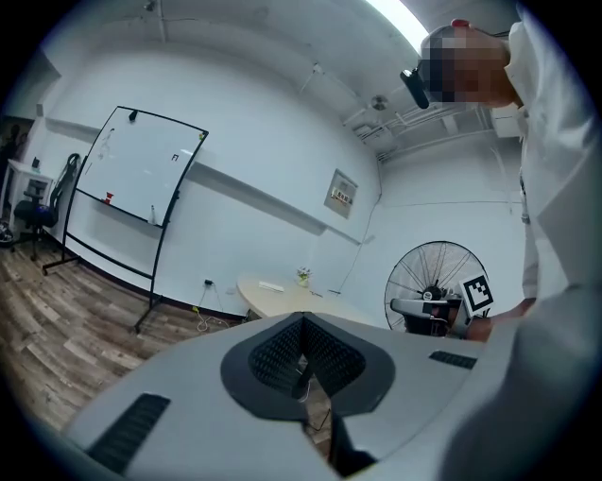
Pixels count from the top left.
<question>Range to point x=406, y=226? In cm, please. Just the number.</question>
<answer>158</answer>
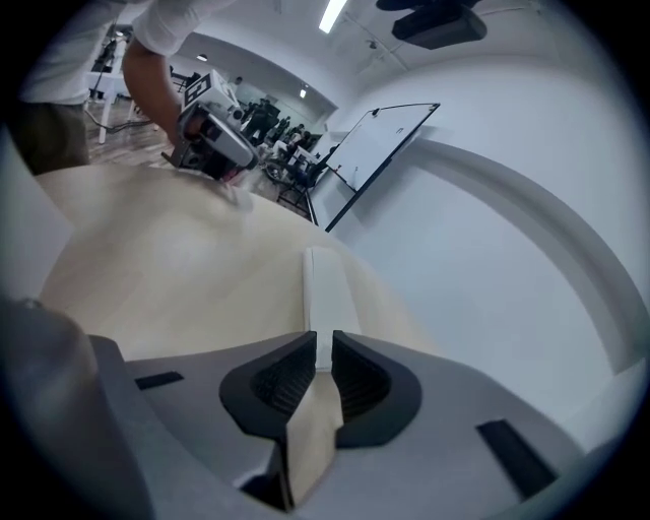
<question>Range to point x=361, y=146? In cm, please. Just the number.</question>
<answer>124</answer>
